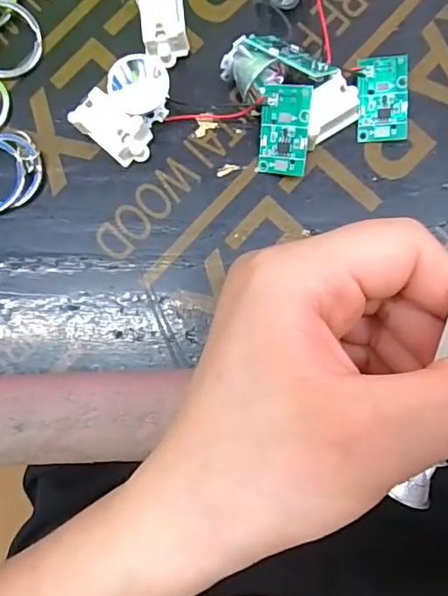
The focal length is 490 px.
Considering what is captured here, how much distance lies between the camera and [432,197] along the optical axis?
198 millimetres

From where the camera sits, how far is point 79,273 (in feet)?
0.646

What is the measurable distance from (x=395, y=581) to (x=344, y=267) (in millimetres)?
184

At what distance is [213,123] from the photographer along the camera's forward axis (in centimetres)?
20.3

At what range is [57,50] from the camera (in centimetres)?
20.7

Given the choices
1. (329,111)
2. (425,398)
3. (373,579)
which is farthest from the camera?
(373,579)

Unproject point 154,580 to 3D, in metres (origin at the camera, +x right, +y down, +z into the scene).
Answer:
(-0.019, 0.078, 0.134)

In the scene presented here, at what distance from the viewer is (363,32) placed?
0.206 meters

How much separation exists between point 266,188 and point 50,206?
87mm

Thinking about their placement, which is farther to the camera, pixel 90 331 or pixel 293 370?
pixel 90 331

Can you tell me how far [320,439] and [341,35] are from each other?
0.563 feet

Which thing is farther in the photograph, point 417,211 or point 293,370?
point 417,211

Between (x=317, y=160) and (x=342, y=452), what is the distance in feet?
0.422

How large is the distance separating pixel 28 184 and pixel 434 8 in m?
0.182

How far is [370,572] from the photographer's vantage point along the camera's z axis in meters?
0.231

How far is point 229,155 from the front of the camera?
201 mm

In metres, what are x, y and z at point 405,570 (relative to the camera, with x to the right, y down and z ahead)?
(0.086, 0.129, 0.230)

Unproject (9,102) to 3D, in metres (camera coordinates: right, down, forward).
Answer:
(-0.087, -0.080, 0.203)

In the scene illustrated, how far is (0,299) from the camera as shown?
19.5 cm

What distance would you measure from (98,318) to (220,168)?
77 mm

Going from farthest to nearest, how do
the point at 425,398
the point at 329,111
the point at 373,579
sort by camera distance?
the point at 373,579
the point at 329,111
the point at 425,398

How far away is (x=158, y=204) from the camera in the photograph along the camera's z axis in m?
0.200

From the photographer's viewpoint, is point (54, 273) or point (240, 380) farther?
point (54, 273)
